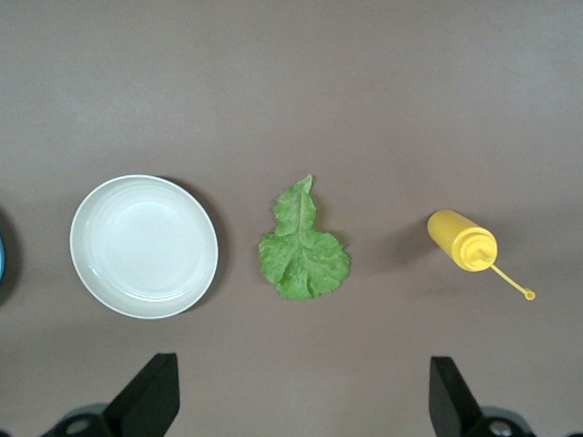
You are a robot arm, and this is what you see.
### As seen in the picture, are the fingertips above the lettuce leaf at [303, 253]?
No.

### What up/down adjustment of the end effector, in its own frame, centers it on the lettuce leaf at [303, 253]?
In the end effector's frame, the vertical correction needed to align with the lettuce leaf at [303, 253] is 4.6 centimetres down.

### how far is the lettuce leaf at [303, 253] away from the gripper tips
From the fingertips, the distance to the lettuce leaf at [303, 253] comes to 41.4 centimetres.

